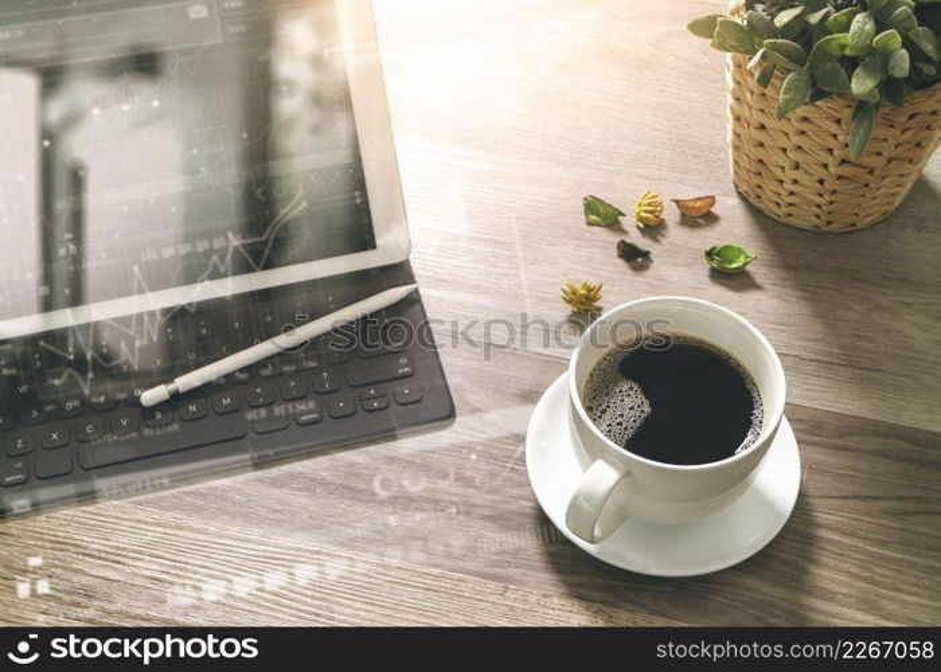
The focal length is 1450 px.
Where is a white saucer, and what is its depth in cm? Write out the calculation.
Location: (658, 538)
Edge pixels: (526, 465), (779, 530)
Span in pixels = sqrt((779 - 526)^2 + (530 - 465)^2) = 261 px
Actual span ≈ 13.2 cm
Distance = focal length * actual span / span in pixels = 1450 * 13.2 / 261 = 73.3 cm
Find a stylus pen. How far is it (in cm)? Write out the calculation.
Location: (273, 344)
Edge pixels: (141, 401), (416, 285)
Span in pixels = sqrt((416 - 141)^2 + (401 - 285)^2) = 298 px
Actual span ≈ 16.4 cm
Distance = focal length * actual span / span in pixels = 1450 * 16.4 / 298 = 79.8 cm
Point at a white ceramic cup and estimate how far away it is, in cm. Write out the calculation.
Location: (649, 477)
Edge pixels: (598, 542), (717, 305)
Span in pixels = sqrt((717 - 598)^2 + (542 - 305)^2) = 265 px
Actual span ≈ 12.7 cm
Distance = focal length * actual span / span in pixels = 1450 * 12.7 / 265 = 69.5 cm
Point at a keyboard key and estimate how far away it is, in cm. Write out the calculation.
Location: (161, 442)
Edge pixels: (79, 460), (245, 426)
Span in pixels = sqrt((245 - 79)^2 + (460 - 426)^2) = 169 px
Actual span ≈ 9.0 cm
Distance = focal length * actual span / span in pixels = 1450 * 9.0 / 169 = 77.2 cm
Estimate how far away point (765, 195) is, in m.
0.858
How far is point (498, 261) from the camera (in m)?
0.858
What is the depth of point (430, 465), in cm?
77.1
